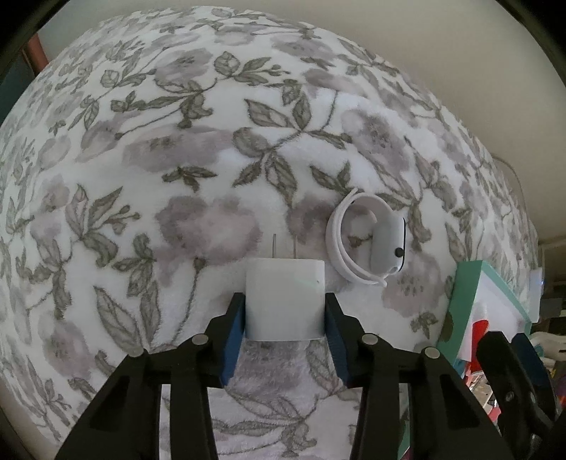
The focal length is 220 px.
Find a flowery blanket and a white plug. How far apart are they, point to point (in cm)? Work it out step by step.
Flowery blanket: pixel (175, 139), depth ≈ 12.3 cm
White plug: pixel (283, 289), depth ≈ 10.7 cm
Difference in the image plane ≈ 11.8 cm
Depth difference = 12.3 - 10.7 = 1.6 cm
Distance = √(difference in the image plane² + depth difference²) = √(11.8² + 1.6²) = 11.9 cm
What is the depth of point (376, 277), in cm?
12.2
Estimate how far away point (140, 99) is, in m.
0.136
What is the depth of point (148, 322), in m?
0.113
